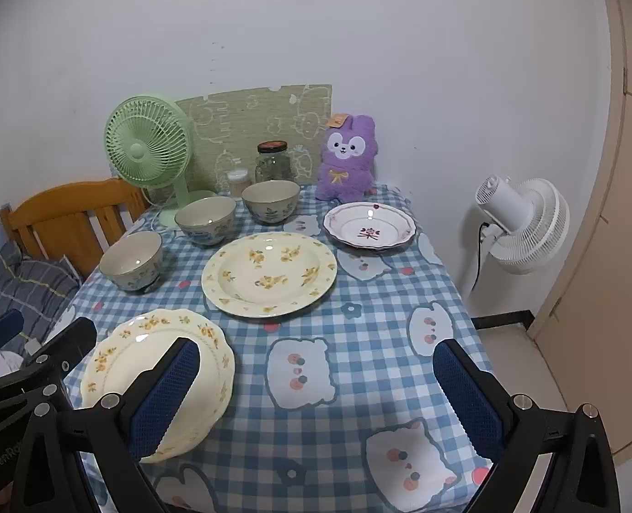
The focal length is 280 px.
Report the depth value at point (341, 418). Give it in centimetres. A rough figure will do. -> 26 cm
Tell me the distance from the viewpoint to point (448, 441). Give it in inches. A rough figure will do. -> 9 in
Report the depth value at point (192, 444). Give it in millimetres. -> 201 mm
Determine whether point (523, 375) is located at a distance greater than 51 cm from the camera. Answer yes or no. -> yes
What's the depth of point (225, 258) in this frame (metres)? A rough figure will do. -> 0.45 m
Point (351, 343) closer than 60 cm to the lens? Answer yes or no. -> yes
